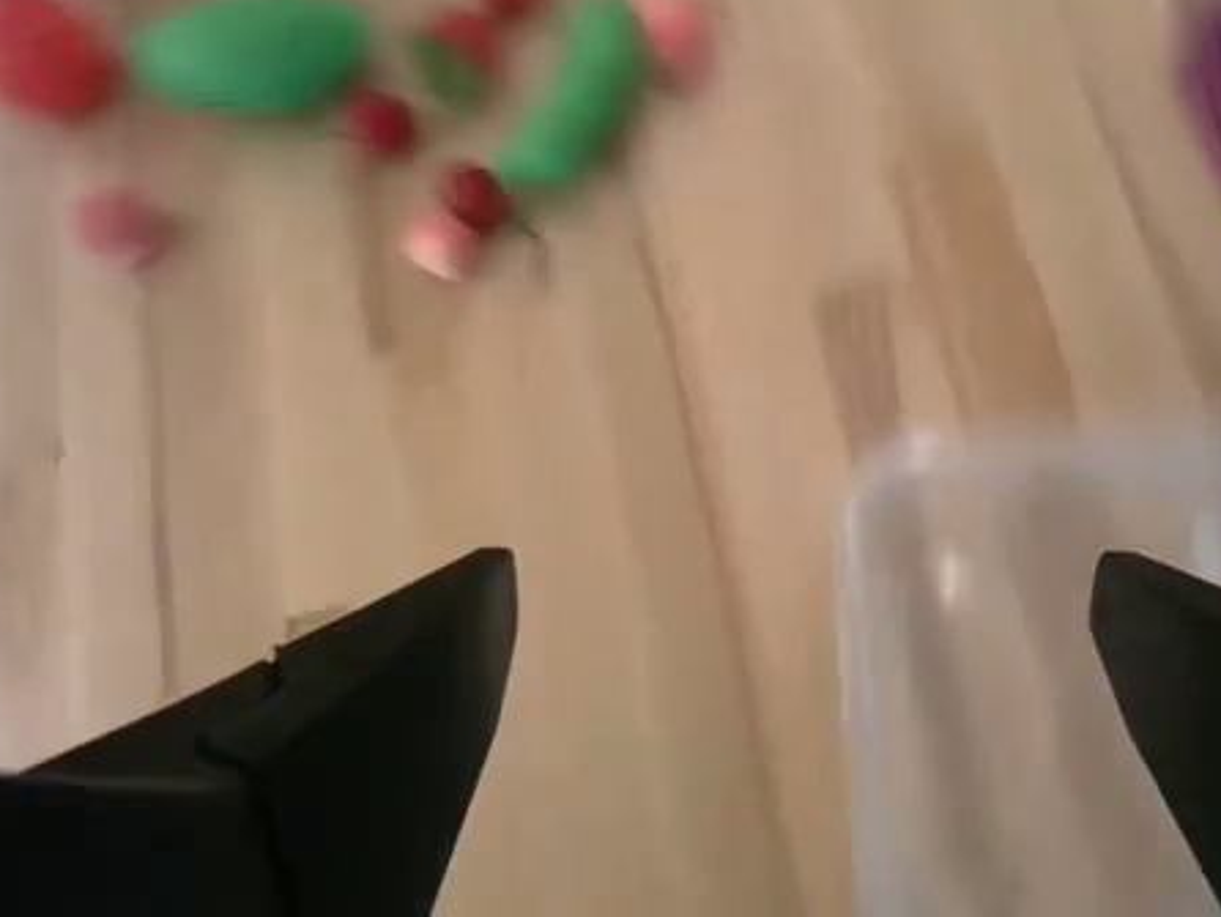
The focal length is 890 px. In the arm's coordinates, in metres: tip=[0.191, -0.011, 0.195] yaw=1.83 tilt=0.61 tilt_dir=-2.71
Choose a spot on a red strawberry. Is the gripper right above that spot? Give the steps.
Red strawberry: pixel (42, 64)
Going straight down, the gripper lands at: (828, 635)
Offset right in the image ≈ -0.312 m
Offset up in the image ≈ 0.227 m
Image right, in the arm's axes = (cos(yaw), sin(yaw)) = (cos(1.83), sin(1.83)) = (-0.256, 0.967)
Image up, in the arm's axes = (-sin(yaw), cos(yaw)) = (-0.967, -0.256)
Move = offset right · image right + offset up · image up = -0.312 · (-0.256, 0.967) + 0.227 · (-0.967, -0.256) = (-0.140, -0.360) m
Goal = tip + move = (0.191, -0.011) + (-0.140, -0.360) = (0.051, -0.371) m
Distance to move = √((-0.140)² + (-0.360)²) = 0.386 m
Lined up (within 0.02 m)? 0.386 ≥ 0.02, so no
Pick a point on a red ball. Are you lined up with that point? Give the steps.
Red ball: pixel (474, 195)
Going straight down, the gripper lands at: (828, 635)
Offset right in the image ≈ -0.129 m
Offset up in the image ≈ 0.164 m
Image right, in the arm's axes = (cos(yaw), sin(yaw)) = (cos(1.83), sin(1.83)) = (-0.256, 0.967)
Image up, in the arm's axes = (-sin(yaw), cos(yaw)) = (-0.967, -0.256)
Move = offset right · image right + offset up · image up = -0.129 · (-0.256, 0.967) + 0.164 · (-0.967, -0.256) = (-0.126, -0.167) m
Goal = tip + move = (0.191, -0.011) + (-0.126, -0.167) = (0.065, -0.178) m
Distance to move = √((-0.126)² + (-0.167)²) = 0.209 m
Lined up (within 0.02 m)? 0.209 ≥ 0.02, so no
